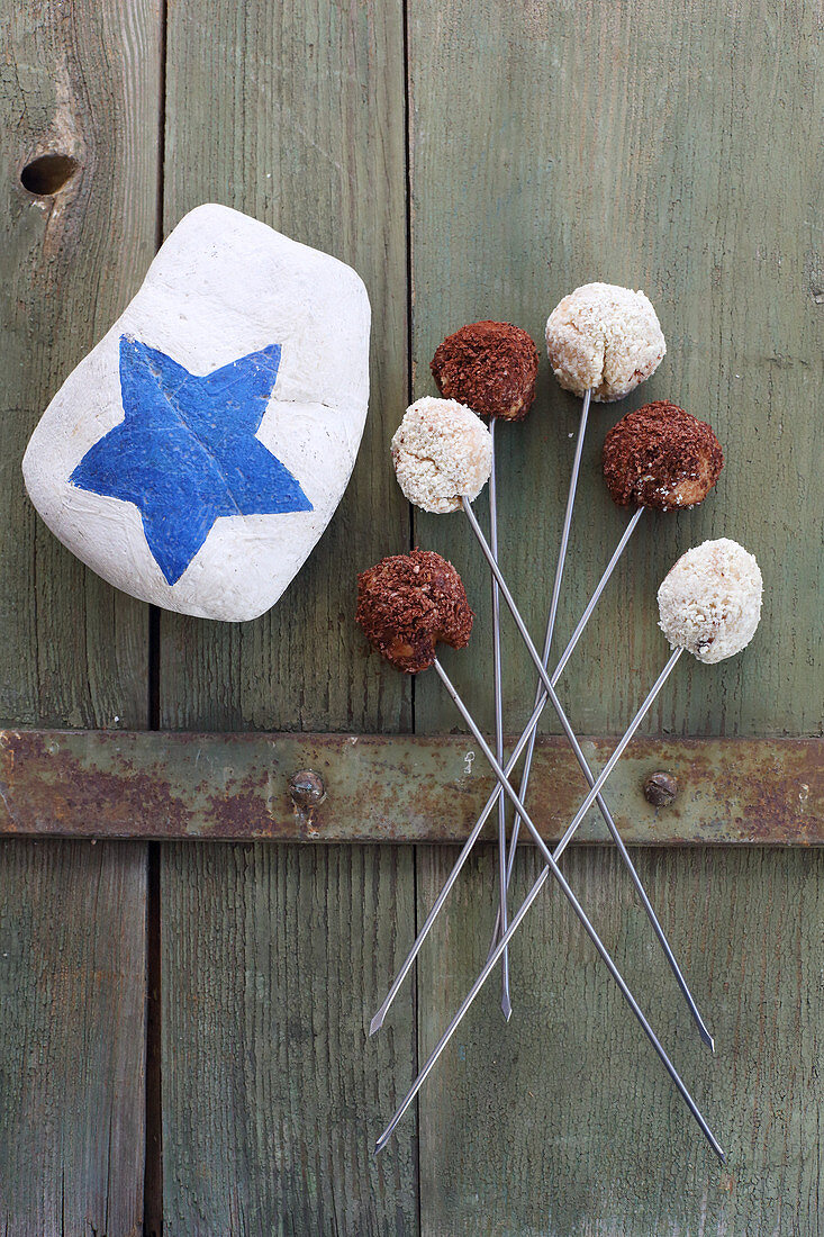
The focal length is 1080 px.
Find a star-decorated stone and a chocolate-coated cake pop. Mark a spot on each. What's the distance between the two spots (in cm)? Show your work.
Star-decorated stone: pixel (209, 421), depth ≈ 34.3 cm
Chocolate-coated cake pop: pixel (414, 608), depth ≈ 34.6 cm
Gap across the image ≈ 8.8 cm
Depth gap = 34.6 − 34.3 = 0.3 cm
Total distance = √(gap across the image² + depth gap²) = √(8.8² + 0.3²) = 8.8 cm
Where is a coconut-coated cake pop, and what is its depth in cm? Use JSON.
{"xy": [712, 601], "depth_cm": 35.3}
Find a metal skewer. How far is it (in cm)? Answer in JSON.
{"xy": [499, 719], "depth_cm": 35.6}
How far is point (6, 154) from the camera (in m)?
0.392
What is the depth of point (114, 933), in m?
0.387
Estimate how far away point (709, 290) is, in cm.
39.0
